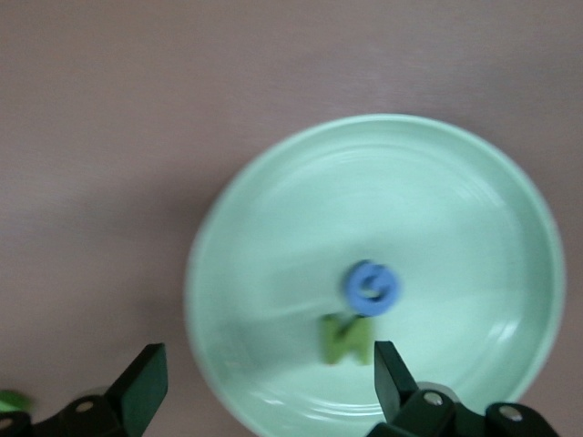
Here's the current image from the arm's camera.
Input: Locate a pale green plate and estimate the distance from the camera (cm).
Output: (273, 228), 20 centimetres
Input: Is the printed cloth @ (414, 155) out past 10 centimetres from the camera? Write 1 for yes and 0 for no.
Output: The camera can't see the printed cloth from here.
